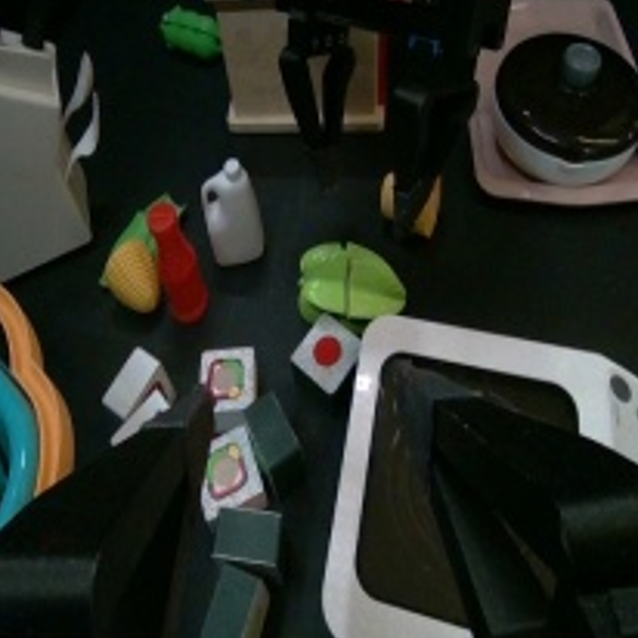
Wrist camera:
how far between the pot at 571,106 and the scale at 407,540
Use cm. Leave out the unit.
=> 28.5
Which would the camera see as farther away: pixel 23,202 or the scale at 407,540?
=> pixel 23,202
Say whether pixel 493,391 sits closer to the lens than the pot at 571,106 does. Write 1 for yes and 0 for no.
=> 1
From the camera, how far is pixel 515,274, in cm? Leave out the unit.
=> 36.7
